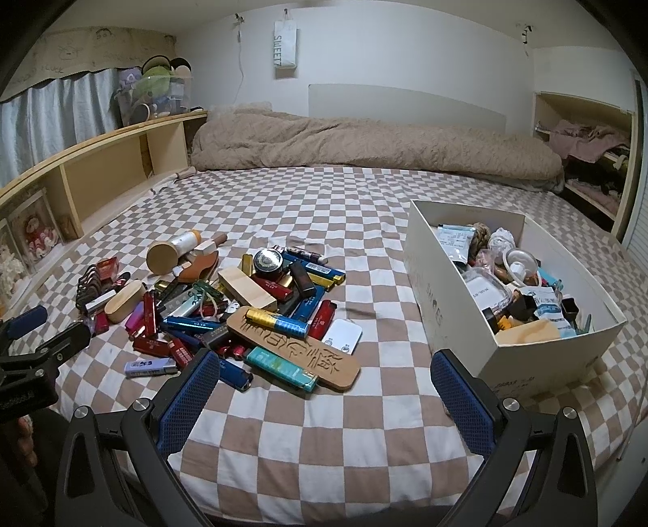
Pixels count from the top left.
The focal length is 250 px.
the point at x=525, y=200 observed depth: 0.75 m
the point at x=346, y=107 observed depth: 1.08 m
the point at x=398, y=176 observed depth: 0.89 m
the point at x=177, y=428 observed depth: 0.06 m
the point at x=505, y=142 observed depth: 0.88 m
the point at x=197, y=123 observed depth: 1.03 m
